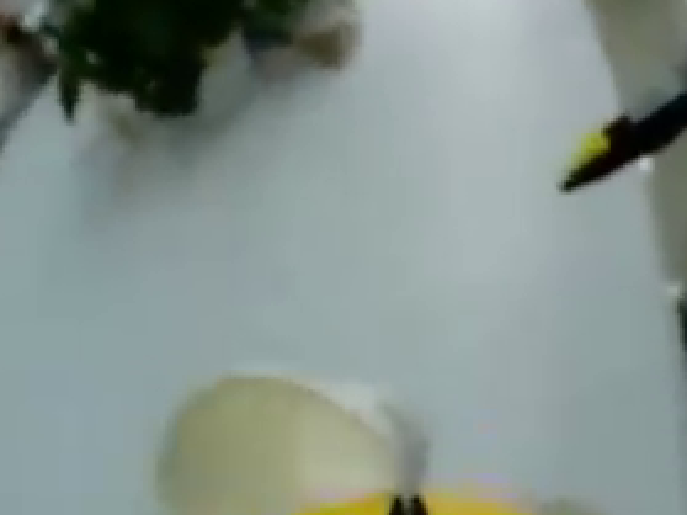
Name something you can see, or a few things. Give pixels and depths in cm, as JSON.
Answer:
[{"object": "potted plant", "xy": [180, 11], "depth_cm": 58.1}, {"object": "cream paper cup", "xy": [279, 454], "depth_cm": 11.8}, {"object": "white table", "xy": [365, 208], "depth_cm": 58.1}]

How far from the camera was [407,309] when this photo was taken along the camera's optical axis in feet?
1.624

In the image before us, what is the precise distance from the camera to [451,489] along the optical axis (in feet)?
1.278

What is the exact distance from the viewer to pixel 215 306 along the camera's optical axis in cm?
56.0

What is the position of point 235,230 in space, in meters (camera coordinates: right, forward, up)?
(-0.129, 0.617, 0.032)

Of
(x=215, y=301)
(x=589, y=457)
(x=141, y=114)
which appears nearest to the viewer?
(x=589, y=457)

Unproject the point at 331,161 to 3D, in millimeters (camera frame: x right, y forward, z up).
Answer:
(-16, 640, 118)

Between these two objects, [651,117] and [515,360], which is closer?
[651,117]

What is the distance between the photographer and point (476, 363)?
445 millimetres

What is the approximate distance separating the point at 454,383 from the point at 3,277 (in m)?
0.706

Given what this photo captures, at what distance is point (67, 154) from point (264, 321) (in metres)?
0.594

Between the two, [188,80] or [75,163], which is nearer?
[188,80]

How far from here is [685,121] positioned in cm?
27.8

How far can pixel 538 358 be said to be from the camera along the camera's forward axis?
43.0 cm

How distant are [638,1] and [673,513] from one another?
2.409 meters

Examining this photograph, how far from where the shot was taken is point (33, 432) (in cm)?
53.3

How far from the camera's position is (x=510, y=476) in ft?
1.248

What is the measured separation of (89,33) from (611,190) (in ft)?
2.152
